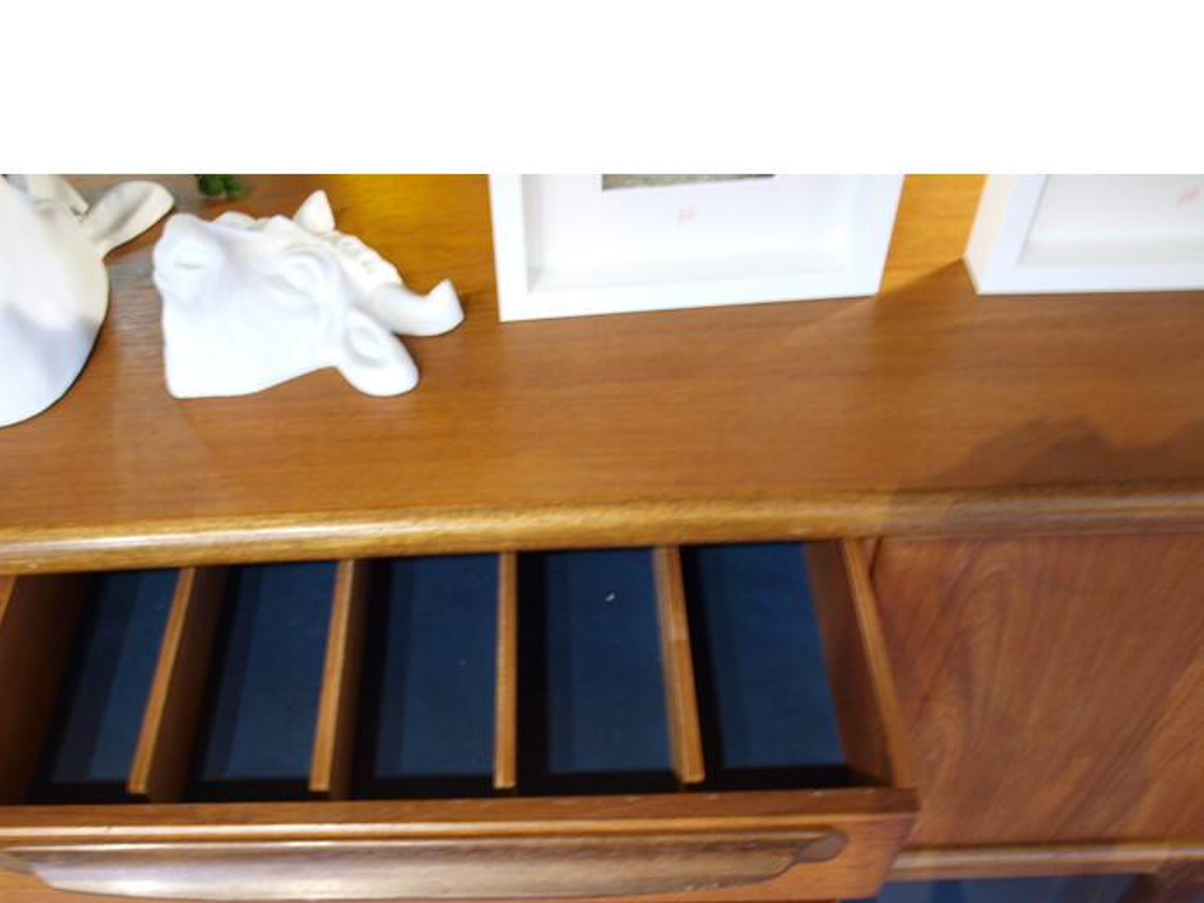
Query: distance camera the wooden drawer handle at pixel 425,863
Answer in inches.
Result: 33.2 inches.
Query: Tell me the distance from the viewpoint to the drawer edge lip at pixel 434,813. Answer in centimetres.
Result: 82.3 centimetres.
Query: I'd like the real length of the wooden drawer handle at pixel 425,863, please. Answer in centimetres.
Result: 42.8 centimetres.
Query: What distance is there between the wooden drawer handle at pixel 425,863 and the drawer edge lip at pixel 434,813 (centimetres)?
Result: 3.4 centimetres.
